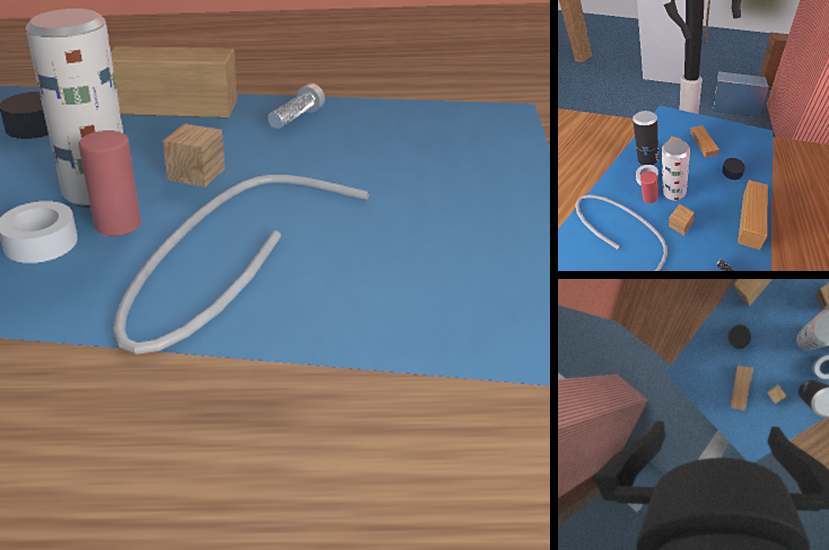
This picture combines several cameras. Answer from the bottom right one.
Pixel column 790, row 374 vs the can at column 822, row 398: how much deeper into the scene is the first in centimetres? Format: JSON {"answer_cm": 12.2}
Estimate the distance from the camera to the block at column 741, row 387. Measure in centimetres. Format: JSON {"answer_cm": 41.4}
Quick one: depth of the cap at column 739, row 336 in centimetres? Format: JSON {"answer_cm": 37.8}
Work out how far pixel column 780, row 471 is from the camera's viewpoint. Measure in centimetres. Format: JSON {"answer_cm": 108.9}
